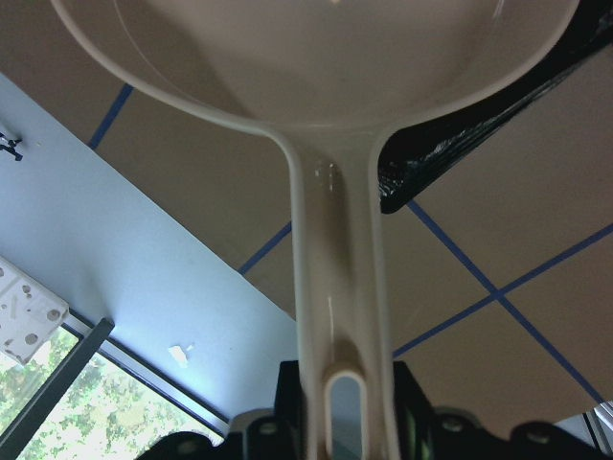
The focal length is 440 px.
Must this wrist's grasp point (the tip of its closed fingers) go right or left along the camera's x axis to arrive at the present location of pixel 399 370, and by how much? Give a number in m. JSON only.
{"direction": "right", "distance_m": 0.018}

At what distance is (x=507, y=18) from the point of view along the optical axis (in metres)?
0.198

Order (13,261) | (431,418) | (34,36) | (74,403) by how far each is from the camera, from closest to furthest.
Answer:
(431,418)
(34,36)
(13,261)
(74,403)

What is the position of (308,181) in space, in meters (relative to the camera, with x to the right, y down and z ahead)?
(0.000, -0.017, 0.154)

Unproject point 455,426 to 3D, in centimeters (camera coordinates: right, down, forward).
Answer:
(3.7, 4.9, 11.1)

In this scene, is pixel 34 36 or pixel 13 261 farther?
pixel 13 261

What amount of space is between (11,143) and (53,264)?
19.57 inches

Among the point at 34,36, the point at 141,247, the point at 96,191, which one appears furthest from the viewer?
the point at 141,247

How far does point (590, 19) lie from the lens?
0.996 feet

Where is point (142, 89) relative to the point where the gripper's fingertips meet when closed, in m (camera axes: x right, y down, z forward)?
(-0.075, -0.111, 0.007)

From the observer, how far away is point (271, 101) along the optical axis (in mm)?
215

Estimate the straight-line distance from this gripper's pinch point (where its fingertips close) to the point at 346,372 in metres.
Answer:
0.020

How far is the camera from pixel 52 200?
5.057 feet

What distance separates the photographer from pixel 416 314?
0.580 m

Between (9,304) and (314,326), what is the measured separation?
6.462ft

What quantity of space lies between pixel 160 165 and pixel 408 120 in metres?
0.428

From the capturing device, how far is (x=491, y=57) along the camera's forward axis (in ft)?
0.636

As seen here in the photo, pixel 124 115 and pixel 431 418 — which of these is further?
pixel 124 115

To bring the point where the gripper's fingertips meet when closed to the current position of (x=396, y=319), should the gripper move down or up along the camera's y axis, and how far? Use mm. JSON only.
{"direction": "down", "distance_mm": 59}

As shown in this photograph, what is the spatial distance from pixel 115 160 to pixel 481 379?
22.17 inches

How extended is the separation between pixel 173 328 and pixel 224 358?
0.798ft

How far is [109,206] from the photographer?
1517mm

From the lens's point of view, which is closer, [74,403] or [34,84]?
[34,84]

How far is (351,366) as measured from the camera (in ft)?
0.477

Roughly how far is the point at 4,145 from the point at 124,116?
124.2cm

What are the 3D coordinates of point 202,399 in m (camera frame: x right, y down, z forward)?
(-0.482, 0.758, 2.013)

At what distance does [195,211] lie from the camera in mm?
554
